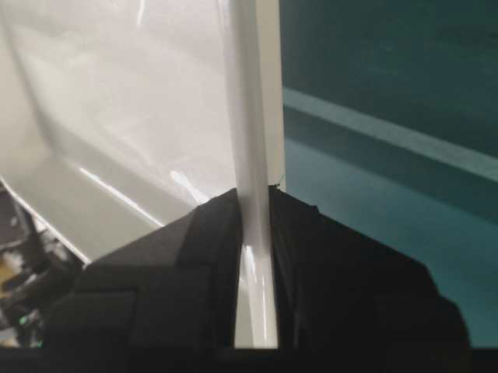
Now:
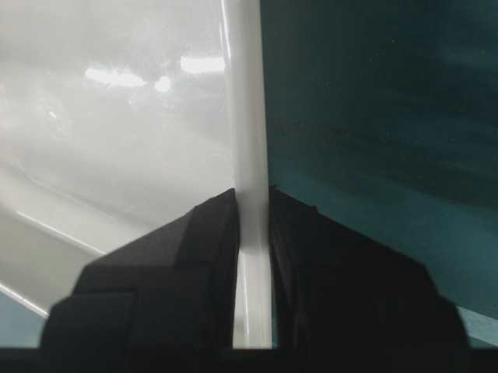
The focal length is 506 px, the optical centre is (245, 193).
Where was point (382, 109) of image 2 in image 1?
out of view
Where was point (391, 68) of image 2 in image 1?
out of view
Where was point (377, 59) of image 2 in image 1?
out of view
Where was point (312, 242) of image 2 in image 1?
on the gripper
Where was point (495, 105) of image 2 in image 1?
out of view
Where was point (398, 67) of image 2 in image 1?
out of view
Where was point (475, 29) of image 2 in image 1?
out of view
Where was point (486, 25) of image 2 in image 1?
out of view
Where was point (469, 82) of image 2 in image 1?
out of view
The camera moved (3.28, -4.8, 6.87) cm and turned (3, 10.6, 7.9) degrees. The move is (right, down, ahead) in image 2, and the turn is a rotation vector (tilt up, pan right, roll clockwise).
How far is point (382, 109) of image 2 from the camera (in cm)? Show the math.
Match in image 1: out of view, so can't triangulate
Estimated depth ≈ 14.4 cm
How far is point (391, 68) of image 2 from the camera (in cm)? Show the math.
Match in image 1: out of view, so can't triangulate
Estimated depth ≈ 13.7 cm
